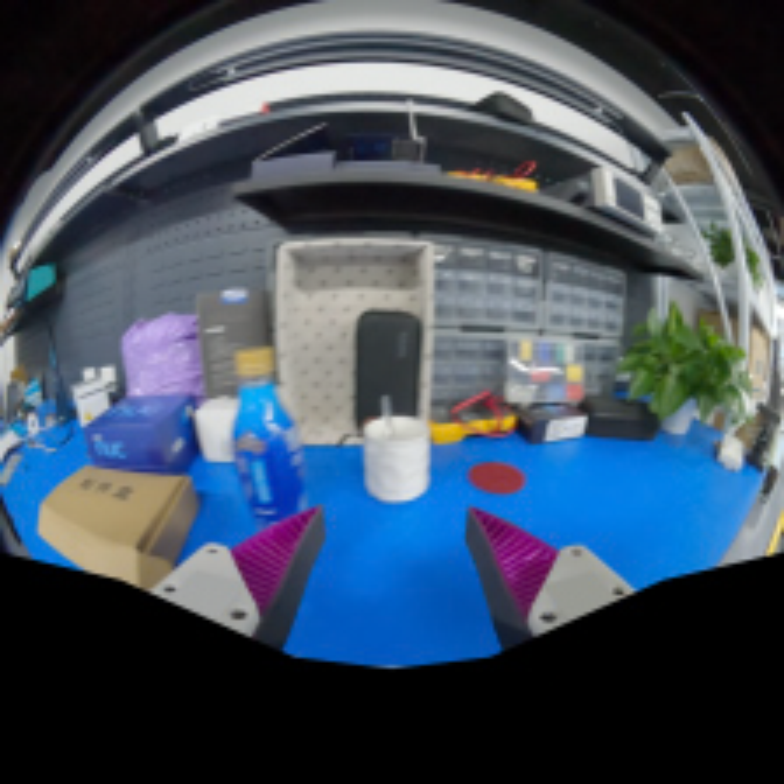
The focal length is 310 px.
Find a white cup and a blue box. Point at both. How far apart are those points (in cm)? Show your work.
White cup: at (397, 460), depth: about 36.3 cm
Blue box: at (155, 435), depth: about 33.4 cm
Difference across the image: about 34.6 cm
Depth difference = 36.3 - 33.4 = 2.9 cm
Straight-line distance = sqrt(difference across the image^2 + depth difference^2) = sqrt(34.6^2 + 2.9^2) = 34.7 cm
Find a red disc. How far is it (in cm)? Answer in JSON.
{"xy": [491, 477], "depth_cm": 43.5}
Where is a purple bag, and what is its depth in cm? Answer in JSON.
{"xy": [162, 355], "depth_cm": 46.9}
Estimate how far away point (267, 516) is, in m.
0.237
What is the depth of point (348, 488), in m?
0.420
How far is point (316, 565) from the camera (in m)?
0.278
